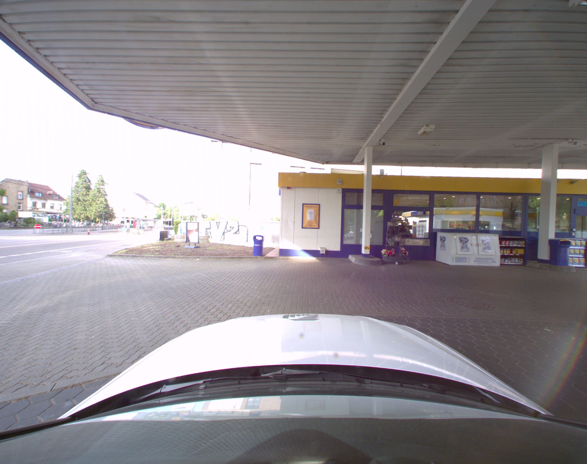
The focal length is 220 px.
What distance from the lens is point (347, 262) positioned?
27.3 ft

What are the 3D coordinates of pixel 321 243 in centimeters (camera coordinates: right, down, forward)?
(103, 53, 938)

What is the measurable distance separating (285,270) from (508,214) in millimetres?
14990

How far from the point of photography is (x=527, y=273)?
7140 millimetres

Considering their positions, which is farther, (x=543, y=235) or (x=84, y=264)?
(x=84, y=264)

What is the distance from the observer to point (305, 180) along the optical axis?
30.4 ft

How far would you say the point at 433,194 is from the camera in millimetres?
9191

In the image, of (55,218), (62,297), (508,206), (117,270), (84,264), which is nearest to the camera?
(62,297)

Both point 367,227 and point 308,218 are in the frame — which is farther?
point 308,218

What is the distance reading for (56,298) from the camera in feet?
16.1

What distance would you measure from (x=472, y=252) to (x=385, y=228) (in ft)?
10.3

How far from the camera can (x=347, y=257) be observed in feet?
30.3

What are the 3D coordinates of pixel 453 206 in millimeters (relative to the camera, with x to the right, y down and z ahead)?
(10006, -1523, 14117)

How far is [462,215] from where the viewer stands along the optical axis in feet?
45.0

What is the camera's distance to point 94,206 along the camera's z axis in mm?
62435

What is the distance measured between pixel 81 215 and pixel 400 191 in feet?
275

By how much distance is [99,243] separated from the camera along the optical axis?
18.9 m

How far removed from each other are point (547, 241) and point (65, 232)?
47.2 meters

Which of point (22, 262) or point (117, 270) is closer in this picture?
point (117, 270)

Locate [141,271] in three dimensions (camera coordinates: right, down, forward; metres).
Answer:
(-5.31, 1.39, 7.48)

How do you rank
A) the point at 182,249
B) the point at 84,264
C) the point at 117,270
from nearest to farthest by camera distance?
1. the point at 117,270
2. the point at 84,264
3. the point at 182,249

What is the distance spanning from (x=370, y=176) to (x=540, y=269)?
681 cm

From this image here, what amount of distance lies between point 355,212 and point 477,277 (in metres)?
4.58
